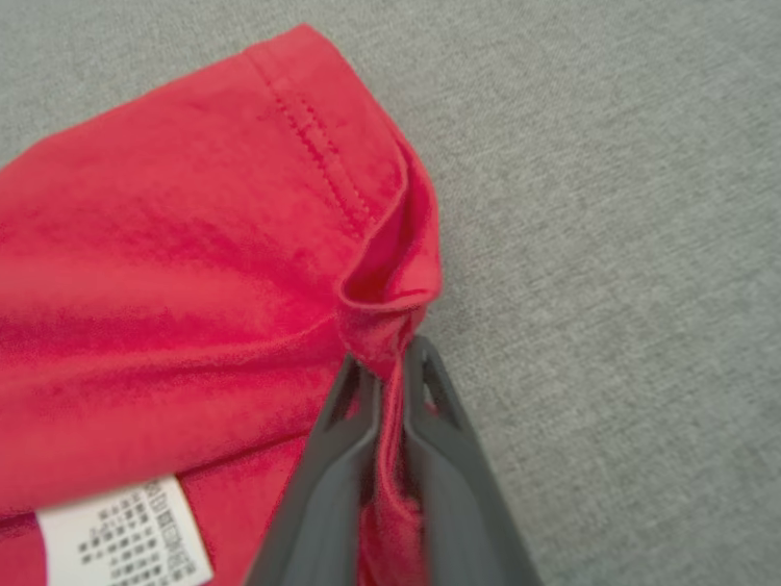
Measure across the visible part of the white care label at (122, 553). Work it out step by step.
True span ≈ 3.1 cm
Opposite edges: (46, 579), (198, 529)
Span in the image = √((198 − 46)² + (579 − 529)²) = 160 px
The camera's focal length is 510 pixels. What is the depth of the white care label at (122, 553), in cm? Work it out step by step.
Depth = focal length × true span / span in the image = 510 × 3.1 / 160 = 9.9 cm
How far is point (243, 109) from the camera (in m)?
0.126
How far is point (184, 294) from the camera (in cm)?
11.2
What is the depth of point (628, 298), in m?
0.108
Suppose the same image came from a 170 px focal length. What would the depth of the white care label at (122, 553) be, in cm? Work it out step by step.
Depth = focal length × true span / span in the image = 170 × 3.1 / 160 = 3.3 cm
